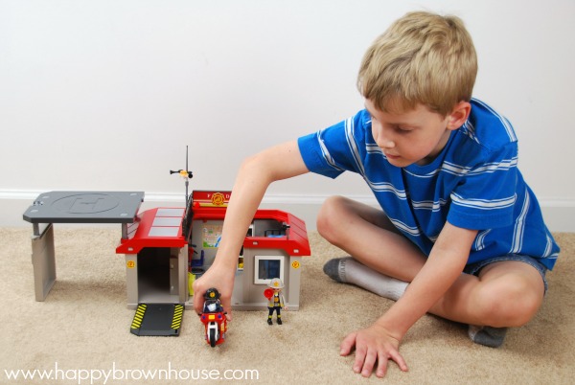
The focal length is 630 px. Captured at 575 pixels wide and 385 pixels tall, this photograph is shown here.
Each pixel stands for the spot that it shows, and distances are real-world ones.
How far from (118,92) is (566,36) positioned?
1.03 metres

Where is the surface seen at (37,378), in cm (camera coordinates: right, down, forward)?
(-35, 26, 88)

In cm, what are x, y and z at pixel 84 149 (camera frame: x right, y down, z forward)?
(-46, -10, 144)

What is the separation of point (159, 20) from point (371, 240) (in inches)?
26.4

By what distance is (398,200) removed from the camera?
41.3 inches

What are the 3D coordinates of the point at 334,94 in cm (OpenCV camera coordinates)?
(11, -22, 144)

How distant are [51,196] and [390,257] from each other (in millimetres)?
634

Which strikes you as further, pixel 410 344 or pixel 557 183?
pixel 557 183

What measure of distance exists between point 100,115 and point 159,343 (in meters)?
0.64

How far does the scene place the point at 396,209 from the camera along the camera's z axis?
42.2 inches

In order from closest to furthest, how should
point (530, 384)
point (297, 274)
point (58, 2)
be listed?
1. point (530, 384)
2. point (297, 274)
3. point (58, 2)

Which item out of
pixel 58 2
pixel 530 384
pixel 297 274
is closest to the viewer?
pixel 530 384

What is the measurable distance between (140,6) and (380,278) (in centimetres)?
77

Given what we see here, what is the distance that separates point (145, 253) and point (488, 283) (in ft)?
2.08

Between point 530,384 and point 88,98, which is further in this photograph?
point 88,98

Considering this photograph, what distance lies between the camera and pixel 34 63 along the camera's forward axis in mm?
1378

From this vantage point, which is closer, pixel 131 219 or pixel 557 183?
pixel 131 219

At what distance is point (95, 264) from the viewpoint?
127 centimetres

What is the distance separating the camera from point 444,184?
969mm

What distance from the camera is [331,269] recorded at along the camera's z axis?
1.24m

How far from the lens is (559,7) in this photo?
56.2 inches

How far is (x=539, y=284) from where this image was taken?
1.02 m

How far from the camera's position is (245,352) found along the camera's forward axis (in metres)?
0.97
